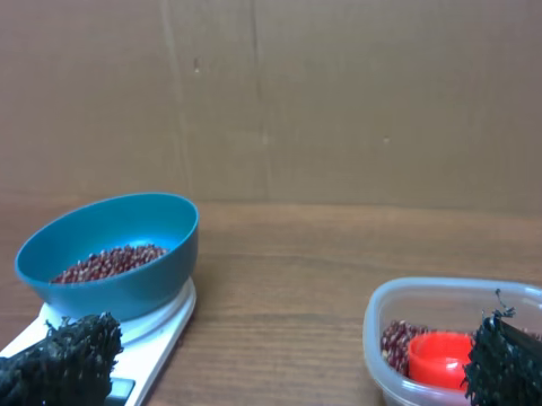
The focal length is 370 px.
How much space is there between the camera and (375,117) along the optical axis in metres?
0.54

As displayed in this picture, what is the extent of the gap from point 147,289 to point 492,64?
1.634 ft

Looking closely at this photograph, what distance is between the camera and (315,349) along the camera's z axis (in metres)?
0.35

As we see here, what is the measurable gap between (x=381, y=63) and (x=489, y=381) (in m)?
0.49

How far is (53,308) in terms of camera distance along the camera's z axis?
337 mm

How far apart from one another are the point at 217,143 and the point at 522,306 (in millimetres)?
484

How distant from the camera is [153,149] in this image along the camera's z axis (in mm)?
658

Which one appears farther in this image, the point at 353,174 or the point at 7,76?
the point at 7,76

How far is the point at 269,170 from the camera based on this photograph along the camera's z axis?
61.7 centimetres

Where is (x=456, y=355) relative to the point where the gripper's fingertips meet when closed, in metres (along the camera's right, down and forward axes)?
(0.138, 0.086, 0.181)

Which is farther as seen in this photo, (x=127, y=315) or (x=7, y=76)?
(x=7, y=76)

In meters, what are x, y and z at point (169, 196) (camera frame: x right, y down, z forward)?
(-0.117, -0.007, 0.437)

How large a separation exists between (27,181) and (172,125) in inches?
14.08

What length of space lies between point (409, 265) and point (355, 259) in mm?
68

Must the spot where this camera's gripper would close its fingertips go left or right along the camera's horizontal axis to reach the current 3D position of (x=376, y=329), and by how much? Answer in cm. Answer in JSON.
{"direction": "right", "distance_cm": 7.2}

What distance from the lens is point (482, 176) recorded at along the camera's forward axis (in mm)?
526

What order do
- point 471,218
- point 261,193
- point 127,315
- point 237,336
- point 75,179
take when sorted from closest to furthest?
point 127,315 → point 237,336 → point 471,218 → point 261,193 → point 75,179

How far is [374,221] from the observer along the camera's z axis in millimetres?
549

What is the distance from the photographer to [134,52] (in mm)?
590

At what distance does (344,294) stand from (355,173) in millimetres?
232

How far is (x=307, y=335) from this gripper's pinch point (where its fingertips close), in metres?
0.29

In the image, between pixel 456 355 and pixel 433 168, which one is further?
pixel 433 168

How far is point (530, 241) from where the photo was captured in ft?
1.52

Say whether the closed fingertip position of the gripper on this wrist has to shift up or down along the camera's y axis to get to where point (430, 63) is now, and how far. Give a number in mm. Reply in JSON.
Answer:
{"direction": "up", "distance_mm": 226}

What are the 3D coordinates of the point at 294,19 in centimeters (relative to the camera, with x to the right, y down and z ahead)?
(3.3, -25.7, 50.9)

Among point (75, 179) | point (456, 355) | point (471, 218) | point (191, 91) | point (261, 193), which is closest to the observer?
point (456, 355)

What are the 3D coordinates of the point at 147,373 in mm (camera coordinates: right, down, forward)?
(-104, 144, 317)
